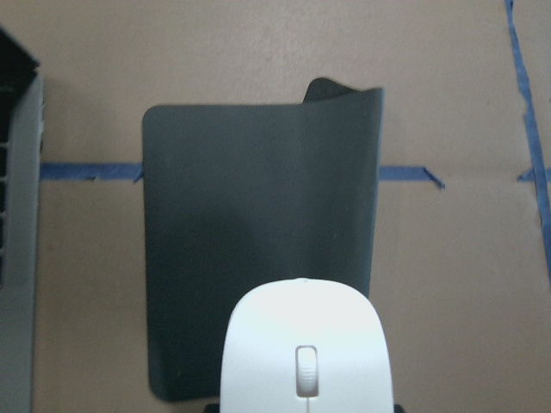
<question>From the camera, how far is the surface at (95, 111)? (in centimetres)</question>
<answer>23.3 cm.</answer>
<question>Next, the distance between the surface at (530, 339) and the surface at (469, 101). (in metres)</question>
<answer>0.166 m.</answer>
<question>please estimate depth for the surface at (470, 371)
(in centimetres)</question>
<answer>24.4 cm.</answer>
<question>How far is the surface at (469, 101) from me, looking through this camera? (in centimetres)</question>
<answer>28.5 cm.</answer>
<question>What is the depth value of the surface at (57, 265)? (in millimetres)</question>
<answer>213 mm.</answer>
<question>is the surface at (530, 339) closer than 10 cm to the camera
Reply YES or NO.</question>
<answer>NO.</answer>
